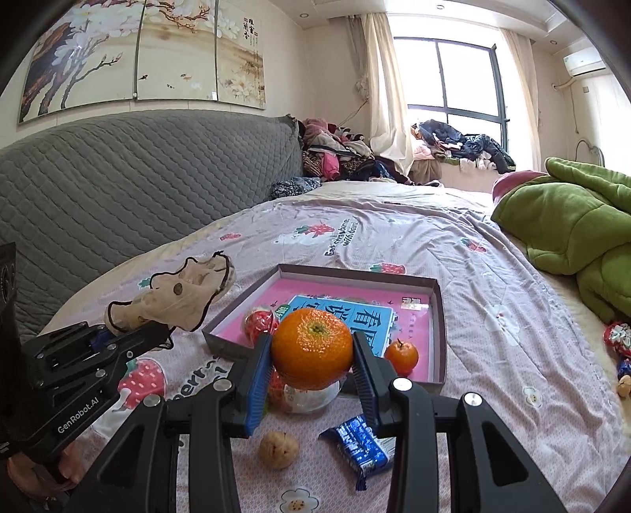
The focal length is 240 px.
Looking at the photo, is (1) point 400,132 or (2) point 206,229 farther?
(1) point 400,132

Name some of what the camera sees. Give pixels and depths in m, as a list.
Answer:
- small orange [402,356]: 0.236 m
- tray [441,315]: 0.292 m
- large orange [311,347]: 0.100 m

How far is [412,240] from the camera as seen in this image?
0.585 metres

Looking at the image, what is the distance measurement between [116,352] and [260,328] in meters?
0.182

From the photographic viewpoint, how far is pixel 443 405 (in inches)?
2.54

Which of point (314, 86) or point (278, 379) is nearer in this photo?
point (278, 379)

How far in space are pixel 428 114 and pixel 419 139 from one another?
27.78 inches

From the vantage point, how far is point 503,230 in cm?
60.1

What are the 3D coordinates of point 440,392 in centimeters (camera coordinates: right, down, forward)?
(12.6, 11.5, 19.7)

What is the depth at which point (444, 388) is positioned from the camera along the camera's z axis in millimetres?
216

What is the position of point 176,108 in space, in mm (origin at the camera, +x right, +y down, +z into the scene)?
(-738, -904, 915)

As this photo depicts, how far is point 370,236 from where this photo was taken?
632mm

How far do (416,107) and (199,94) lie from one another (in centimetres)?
284.3

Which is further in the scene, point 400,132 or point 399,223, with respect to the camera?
point 400,132

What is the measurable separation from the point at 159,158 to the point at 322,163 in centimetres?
133.8

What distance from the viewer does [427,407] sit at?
0.060 meters

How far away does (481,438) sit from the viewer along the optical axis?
43 mm

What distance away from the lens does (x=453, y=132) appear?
2281mm
